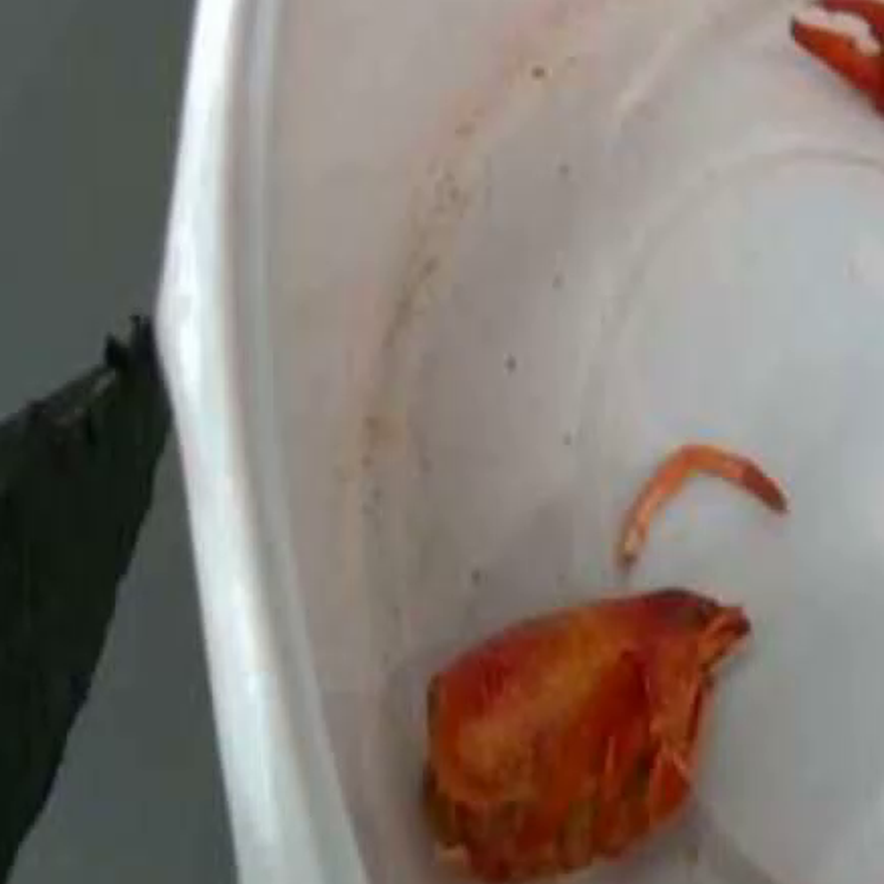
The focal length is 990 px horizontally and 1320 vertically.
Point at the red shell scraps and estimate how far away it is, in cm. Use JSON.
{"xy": [575, 729], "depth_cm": 15.1}
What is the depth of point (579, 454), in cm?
17.4
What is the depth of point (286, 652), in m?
0.07
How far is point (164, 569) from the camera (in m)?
0.15
